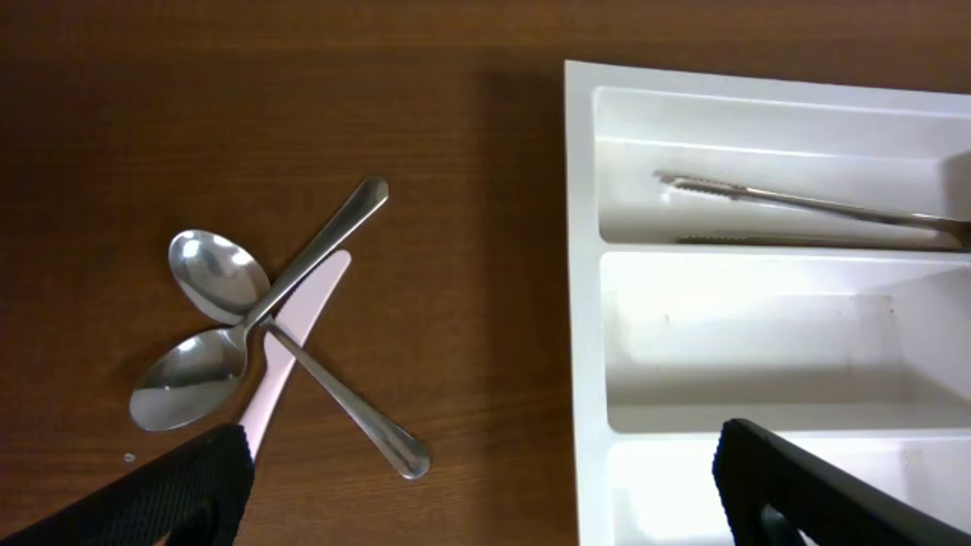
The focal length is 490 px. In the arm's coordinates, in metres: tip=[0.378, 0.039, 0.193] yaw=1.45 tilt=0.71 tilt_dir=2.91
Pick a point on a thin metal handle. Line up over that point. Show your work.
Thin metal handle: pixel (402, 449)
Going straight down, the gripper lands at: (452, 415)
Gap right in the picture: about -0.028 m
Gap up in the picture: about -0.019 m
Picture right, in the arm's axes = (cos(yaw), sin(yaw)) = (cos(1.45), sin(1.45)) = (0.121, 0.993)
Picture up, in the arm's axes = (-sin(yaw), cos(yaw)) = (-0.993, 0.121)
Move = gap right * picture right + gap up * picture up = -0.028 * (0.121, 0.993) + (-0.019) * (-0.993, 0.121) = (0.015, -0.030) m
Target = tip + move = (0.378, 0.039) + (0.015, -0.030) = (0.393, 0.009) m
Length of the move = sqrt(0.015^2 + (-0.030)^2) = 0.034 m
Already lined up (within 0.02 m)? 0.034 >= 0.02, so no
